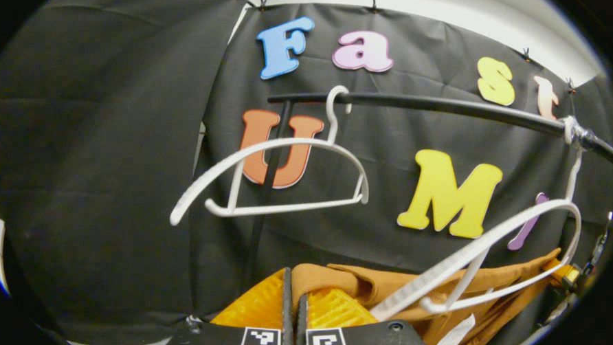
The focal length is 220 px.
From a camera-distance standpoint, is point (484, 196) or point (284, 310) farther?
point (484, 196)

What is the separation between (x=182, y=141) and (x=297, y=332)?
2.630 ft

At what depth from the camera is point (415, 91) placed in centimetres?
62.8

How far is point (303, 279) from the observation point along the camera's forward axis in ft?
0.378

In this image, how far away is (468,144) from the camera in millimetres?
582

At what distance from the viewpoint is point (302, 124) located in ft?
2.388

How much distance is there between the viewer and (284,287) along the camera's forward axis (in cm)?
10.7

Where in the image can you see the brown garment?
[387,289]

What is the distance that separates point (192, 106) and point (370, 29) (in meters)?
0.765

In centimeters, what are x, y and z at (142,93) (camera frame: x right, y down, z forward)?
(-52.5, -29.1, 52.0)

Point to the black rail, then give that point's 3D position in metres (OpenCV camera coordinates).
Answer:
[449, 106], at (0.143, -0.074, 0.176)

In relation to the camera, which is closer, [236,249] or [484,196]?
[484,196]

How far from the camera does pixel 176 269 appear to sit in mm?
731

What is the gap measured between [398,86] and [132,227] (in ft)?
3.515

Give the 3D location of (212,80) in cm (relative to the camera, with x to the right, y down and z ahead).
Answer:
(-36.5, -41.1, 73.8)

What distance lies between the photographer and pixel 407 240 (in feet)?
2.083

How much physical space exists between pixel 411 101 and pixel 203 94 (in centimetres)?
76.3

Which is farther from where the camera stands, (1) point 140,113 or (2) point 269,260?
(2) point 269,260

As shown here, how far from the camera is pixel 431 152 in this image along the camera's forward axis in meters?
0.608

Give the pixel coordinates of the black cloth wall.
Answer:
[99,162]
